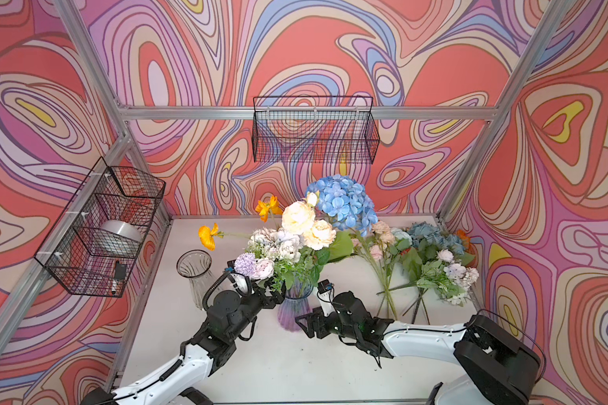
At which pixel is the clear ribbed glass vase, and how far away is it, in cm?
(196, 264), 85.2 cm
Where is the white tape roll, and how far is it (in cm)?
(120, 227), 75.5 cm
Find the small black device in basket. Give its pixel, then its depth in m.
(121, 268), 0.746 m
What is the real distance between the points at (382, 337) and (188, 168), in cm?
90.2
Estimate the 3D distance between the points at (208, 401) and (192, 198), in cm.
80.3
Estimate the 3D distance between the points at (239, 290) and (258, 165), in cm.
58.6
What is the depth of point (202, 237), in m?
0.748
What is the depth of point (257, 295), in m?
0.700
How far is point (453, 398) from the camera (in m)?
0.586
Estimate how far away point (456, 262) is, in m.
0.938
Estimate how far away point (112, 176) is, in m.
0.857
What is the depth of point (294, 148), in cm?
105.6
